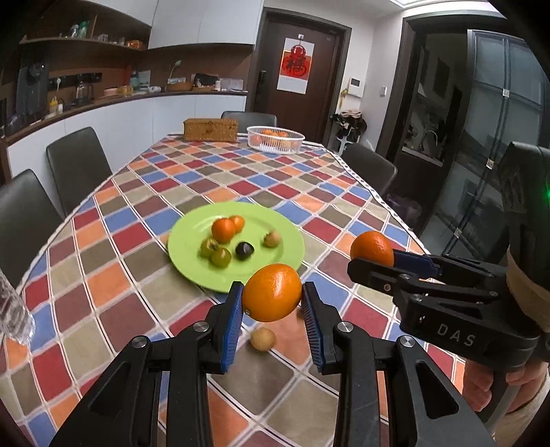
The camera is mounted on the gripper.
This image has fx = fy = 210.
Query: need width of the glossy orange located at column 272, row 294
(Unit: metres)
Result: approx. 0.035 metres
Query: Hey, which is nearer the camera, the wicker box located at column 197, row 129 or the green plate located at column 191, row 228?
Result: the green plate
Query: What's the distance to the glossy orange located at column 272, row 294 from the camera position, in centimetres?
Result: approx. 10.5 centimetres
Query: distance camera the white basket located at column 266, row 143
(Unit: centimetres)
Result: approx. 79.1 centimetres
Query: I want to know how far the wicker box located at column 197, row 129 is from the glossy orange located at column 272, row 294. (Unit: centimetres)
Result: approx. 95.1 centimetres
